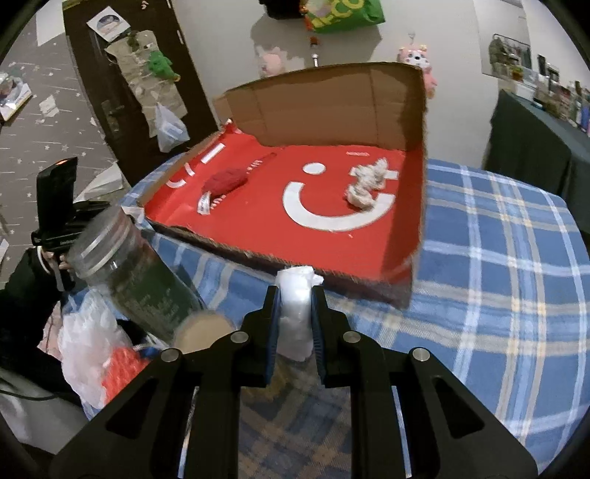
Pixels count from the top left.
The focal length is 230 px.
1. Which object lies further away from the lens, the spot at pixel (328, 87) or the spot at pixel (388, 296)?
Looks like the spot at pixel (328, 87).
2. Along the viewing direction, how far away is the spot at pixel (322, 160)? In inches, please. Roughly is fine.
Close to 13 in.
3. From where this photo was taken, how far away is the spot at pixel (208, 82)? In inches, please. Roughly is fine.
Roughly 51 in.
4. The spot at pixel (134, 173) vs the spot at pixel (334, 396): is the first one nearer the camera? Write 1 for yes and 0 for no.
0
5. Please compute the straight-line distance between the spot at pixel (208, 82) and the spot at pixel (134, 173). In inches, please. Roughly is fine.
Close to 33 in.
6. Measure the straight-line distance from the spot at pixel (388, 296) to the spot at pixel (342, 98). In inches, please. Roughly is fine.
roughly 12 in
